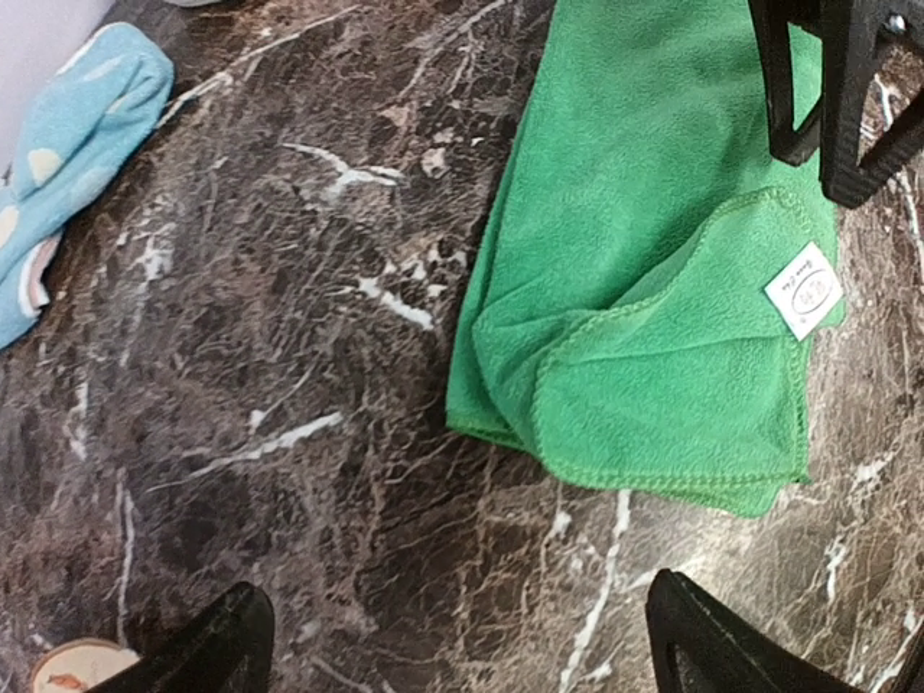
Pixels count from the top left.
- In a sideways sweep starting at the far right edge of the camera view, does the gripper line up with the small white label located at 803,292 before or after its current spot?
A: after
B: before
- B: before
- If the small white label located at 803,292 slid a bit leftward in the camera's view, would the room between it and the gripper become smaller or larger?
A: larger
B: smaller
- B: smaller
